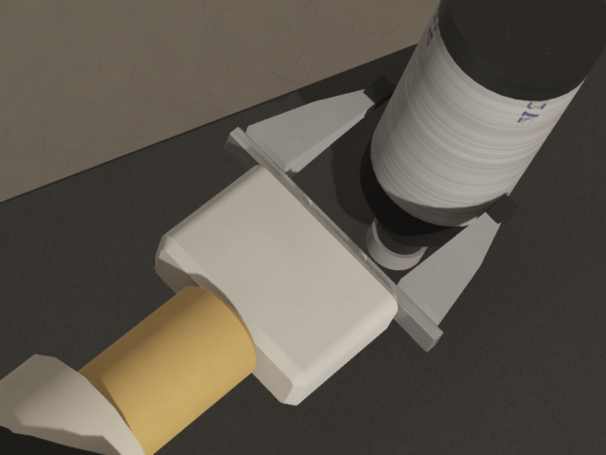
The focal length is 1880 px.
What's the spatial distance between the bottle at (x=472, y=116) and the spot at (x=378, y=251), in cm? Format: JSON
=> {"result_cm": 16.5}
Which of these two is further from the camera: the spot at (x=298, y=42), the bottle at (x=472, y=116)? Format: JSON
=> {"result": "spot at (x=298, y=42)"}
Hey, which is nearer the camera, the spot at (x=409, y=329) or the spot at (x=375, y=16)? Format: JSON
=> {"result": "spot at (x=409, y=329)"}
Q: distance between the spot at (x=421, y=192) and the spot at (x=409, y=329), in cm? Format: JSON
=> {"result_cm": 6.7}
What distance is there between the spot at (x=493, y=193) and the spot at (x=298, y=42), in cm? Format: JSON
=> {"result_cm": 99.3}
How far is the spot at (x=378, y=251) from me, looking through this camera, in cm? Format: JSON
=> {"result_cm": 93.0}
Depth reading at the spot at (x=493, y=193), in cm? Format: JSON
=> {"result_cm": 83.6}
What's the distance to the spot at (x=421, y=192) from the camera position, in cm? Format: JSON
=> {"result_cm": 83.8}
